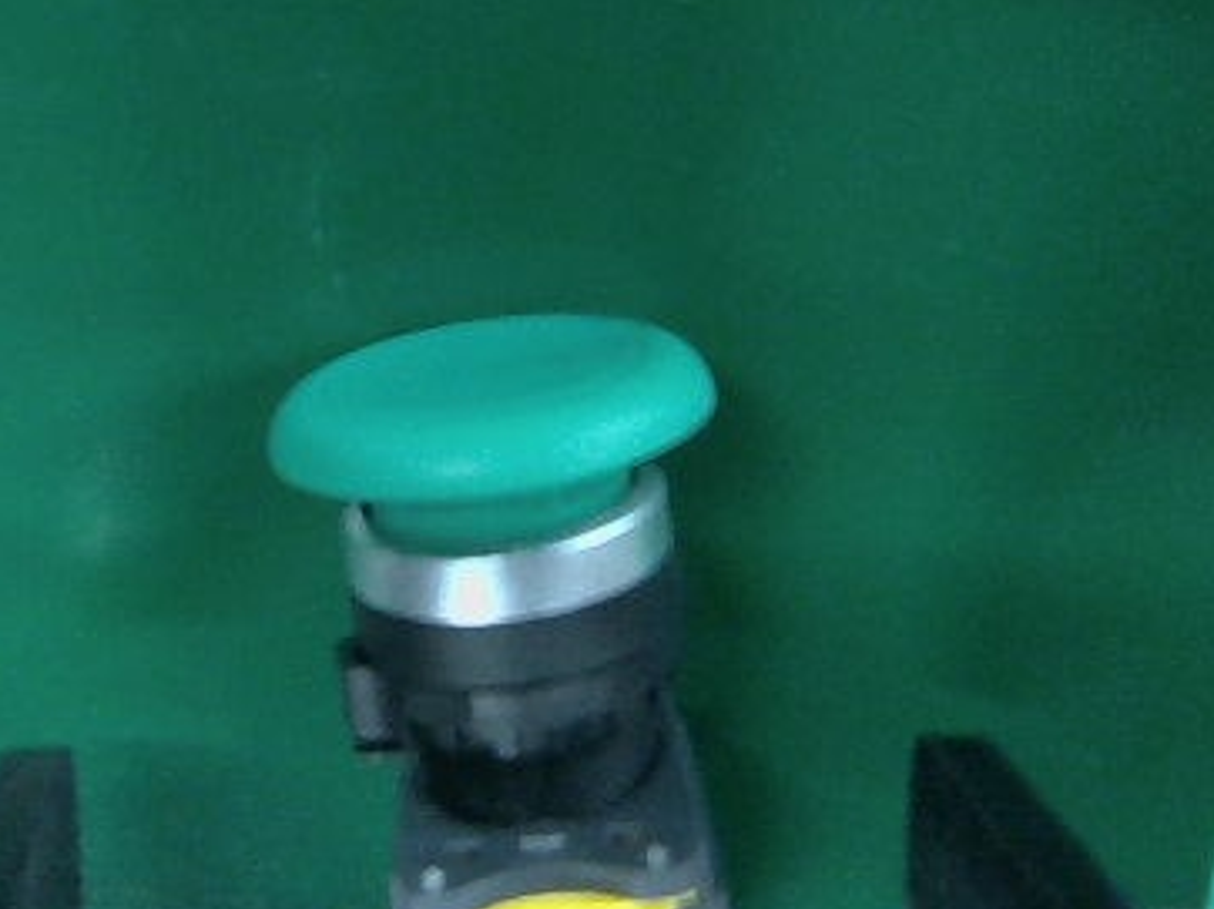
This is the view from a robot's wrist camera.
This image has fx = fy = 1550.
**Verify: width of the green-capped button > 4 cm? Yes or no?**
no

**If you measured the green-capped button with a tape, what would you get along its longest side in centimeters? Number only.**
4.1

